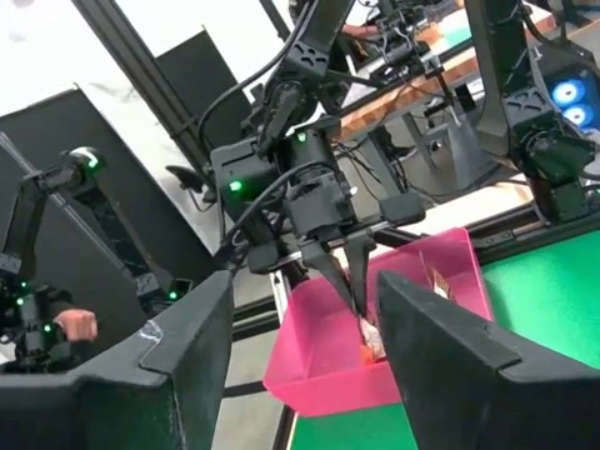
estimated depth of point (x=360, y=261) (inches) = 16
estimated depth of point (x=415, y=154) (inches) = 106
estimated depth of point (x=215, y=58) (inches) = 137
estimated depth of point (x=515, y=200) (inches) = 23
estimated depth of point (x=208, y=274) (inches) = 119
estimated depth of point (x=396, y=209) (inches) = 15
